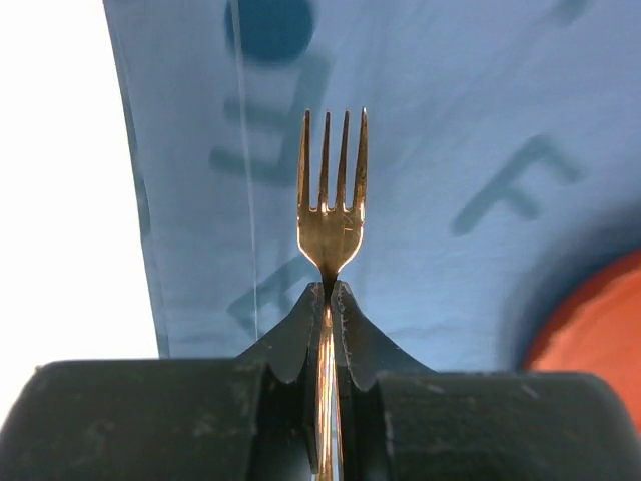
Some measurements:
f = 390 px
The fork at [331, 232] is at a depth of 13.5 centimeters.
The range from the camera to the spot at [231, 456] is 2.9 centimeters.
Of the spot at [345, 104] and the spot at [534, 378], nearest the camera position is the spot at [534, 378].
The actual distance between the spot at [534, 378] and the fork at [331, 232] is close to 10.4 centimeters.
The spot at [72, 242] lies at a distance from the spot at [19, 187] of about 3.1 centimeters.
Of the spot at [52, 198] and the spot at [56, 349], nearest the camera position is the spot at [52, 198].
A straight line from the spot at [52, 198] to the spot at [345, 104] would be 13.8 centimeters long.
